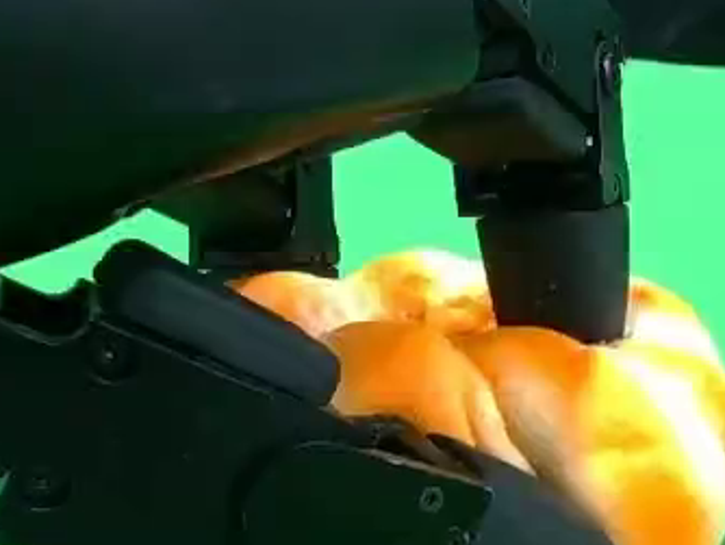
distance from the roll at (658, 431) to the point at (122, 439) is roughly 7.4 centimeters
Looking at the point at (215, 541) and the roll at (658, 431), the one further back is the roll at (658, 431).
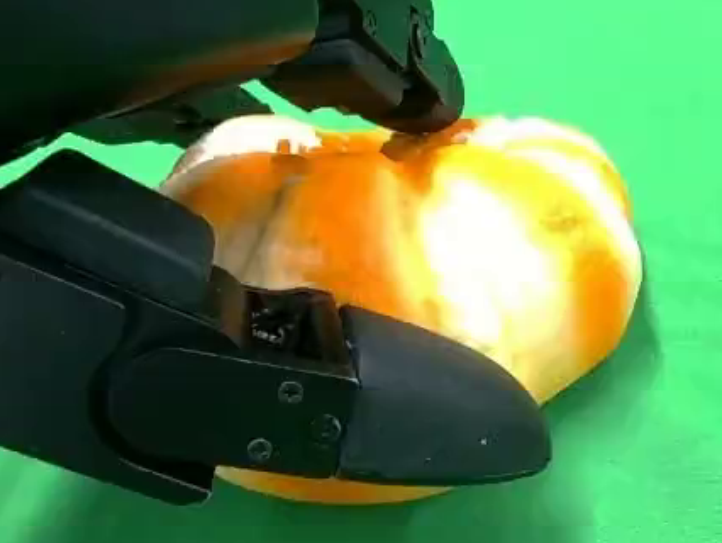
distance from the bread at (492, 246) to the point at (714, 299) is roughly 5.2 centimeters
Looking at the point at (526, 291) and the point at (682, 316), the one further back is the point at (682, 316).
